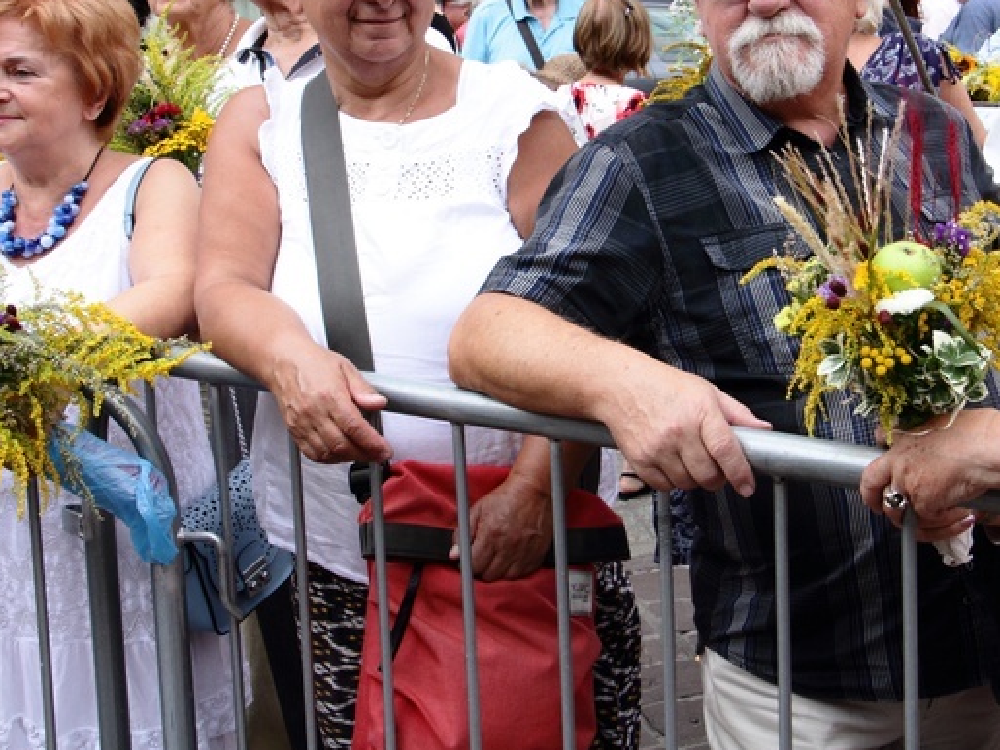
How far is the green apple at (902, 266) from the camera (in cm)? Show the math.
Edge pixels: (871, 266), (943, 266)
Physical size ≈ 8.4 cm
Size in pixels = 943 − 871 = 72 px
Focal length ≈ 1600 px
Depth = focal length × physical size ÷ size in pixels = 1600 × 8.4 ÷ 72 = 186.7 cm
